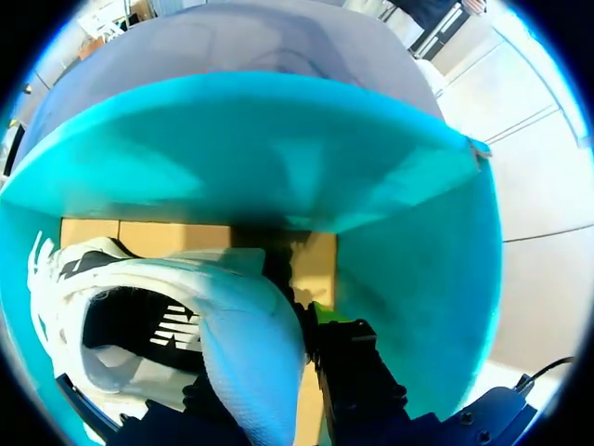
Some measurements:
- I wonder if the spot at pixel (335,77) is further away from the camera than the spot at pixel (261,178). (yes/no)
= Yes.
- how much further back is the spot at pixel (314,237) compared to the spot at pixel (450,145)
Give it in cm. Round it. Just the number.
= 13
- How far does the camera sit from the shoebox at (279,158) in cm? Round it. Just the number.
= 5
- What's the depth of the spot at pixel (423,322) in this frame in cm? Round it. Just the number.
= 6
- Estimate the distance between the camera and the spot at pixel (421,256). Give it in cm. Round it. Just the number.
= 7
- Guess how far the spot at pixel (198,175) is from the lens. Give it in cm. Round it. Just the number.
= 6
